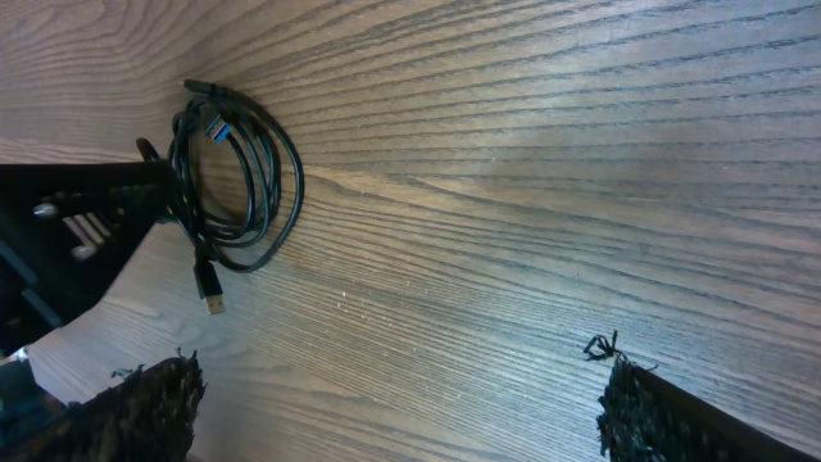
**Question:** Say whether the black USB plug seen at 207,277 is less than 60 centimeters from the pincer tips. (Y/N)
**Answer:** Y

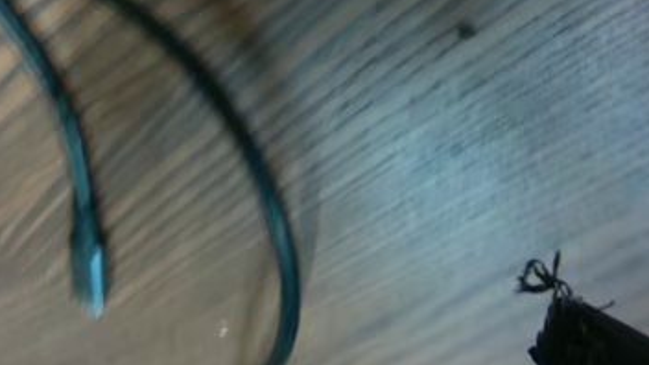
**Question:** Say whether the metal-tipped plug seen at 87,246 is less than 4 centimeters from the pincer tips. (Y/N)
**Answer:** N

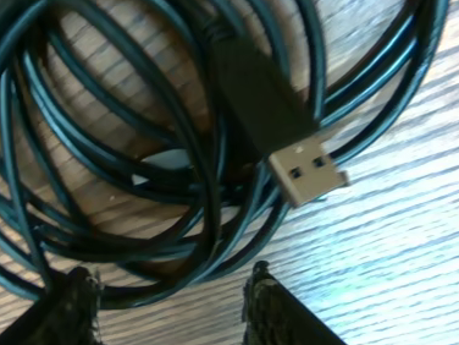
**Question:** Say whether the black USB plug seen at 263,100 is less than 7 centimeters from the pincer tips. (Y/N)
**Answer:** Y

